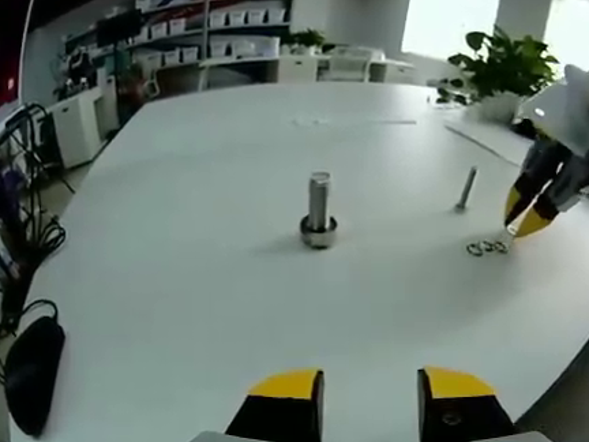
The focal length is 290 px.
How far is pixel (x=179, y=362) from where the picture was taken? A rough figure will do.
18 cm

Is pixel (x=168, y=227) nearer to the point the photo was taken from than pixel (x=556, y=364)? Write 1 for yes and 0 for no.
0

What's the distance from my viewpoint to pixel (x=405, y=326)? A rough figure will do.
20 cm

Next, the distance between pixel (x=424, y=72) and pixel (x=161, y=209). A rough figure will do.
405 cm

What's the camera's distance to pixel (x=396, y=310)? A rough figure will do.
21 cm

